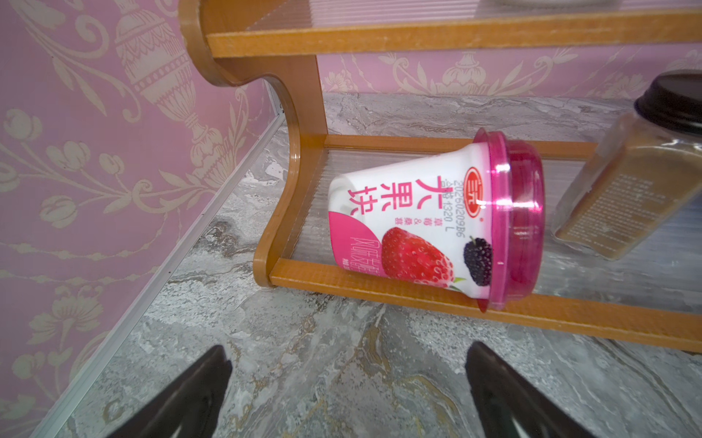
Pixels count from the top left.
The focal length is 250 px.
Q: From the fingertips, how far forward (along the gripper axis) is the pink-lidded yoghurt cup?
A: 5.4 centimetres or so.
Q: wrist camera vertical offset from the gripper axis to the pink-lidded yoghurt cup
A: 2.6 centimetres up.
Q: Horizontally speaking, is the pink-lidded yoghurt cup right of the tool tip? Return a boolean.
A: True
